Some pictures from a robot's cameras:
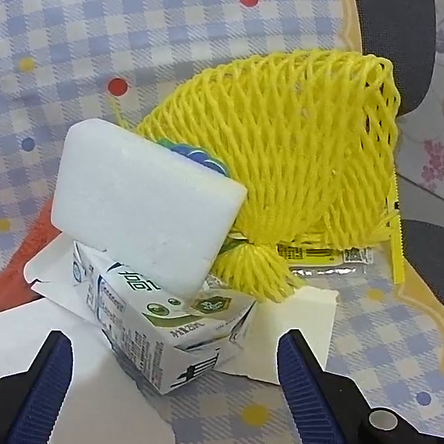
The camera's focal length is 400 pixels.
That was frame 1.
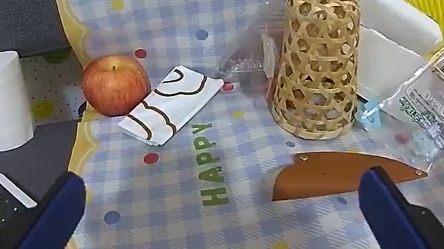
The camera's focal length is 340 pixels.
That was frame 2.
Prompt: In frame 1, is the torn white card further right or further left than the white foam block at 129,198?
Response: Right.

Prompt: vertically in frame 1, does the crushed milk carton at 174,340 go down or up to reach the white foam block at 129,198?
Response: Up.

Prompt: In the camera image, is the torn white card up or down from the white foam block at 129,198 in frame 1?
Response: Down.

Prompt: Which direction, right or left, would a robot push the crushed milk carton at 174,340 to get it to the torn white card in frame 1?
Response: Right.

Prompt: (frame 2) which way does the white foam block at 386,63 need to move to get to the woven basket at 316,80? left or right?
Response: Left.

